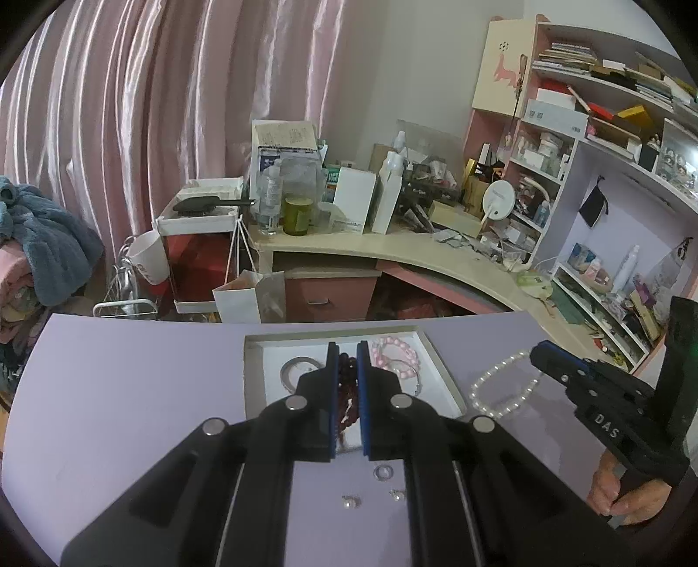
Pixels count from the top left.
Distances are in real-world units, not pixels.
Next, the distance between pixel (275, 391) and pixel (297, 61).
99 cm
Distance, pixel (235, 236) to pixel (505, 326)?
67 cm
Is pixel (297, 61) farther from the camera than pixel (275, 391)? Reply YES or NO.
YES
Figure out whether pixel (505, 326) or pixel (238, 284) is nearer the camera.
pixel (505, 326)
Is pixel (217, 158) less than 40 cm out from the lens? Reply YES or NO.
NO
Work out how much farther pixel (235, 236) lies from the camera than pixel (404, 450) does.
52 cm
